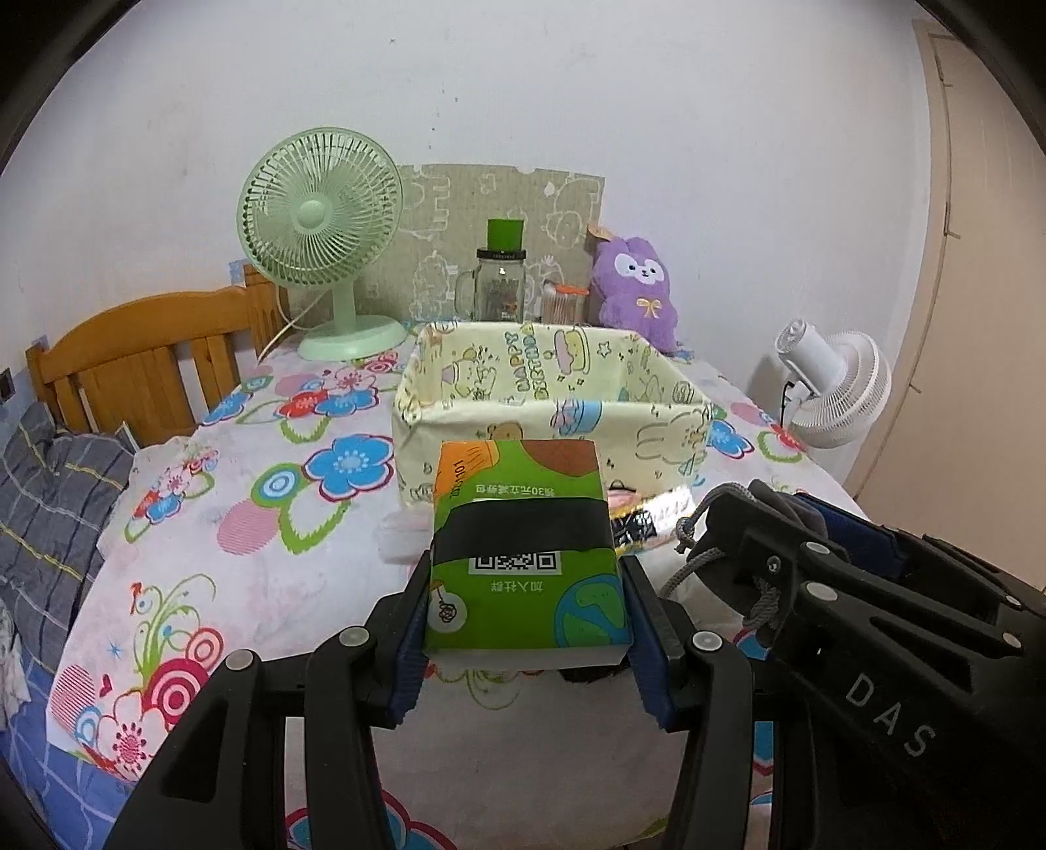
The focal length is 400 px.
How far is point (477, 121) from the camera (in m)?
0.488
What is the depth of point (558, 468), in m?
0.123
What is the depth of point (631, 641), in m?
0.088
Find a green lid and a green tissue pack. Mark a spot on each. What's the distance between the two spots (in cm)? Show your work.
Green lid: at (503, 231), depth: about 49.8 cm
Green tissue pack: at (524, 586), depth: about 9.6 cm
Offset across the image: about 34.8 cm
Depth offset = 49.8 - 9.6 = 40.2 cm
Distance = sqrt(offset across the image^2 + depth offset^2) = sqrt(34.8^2 + 40.2^2) = 53.2 cm
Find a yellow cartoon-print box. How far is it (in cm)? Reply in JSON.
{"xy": [474, 379], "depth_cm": 35.3}
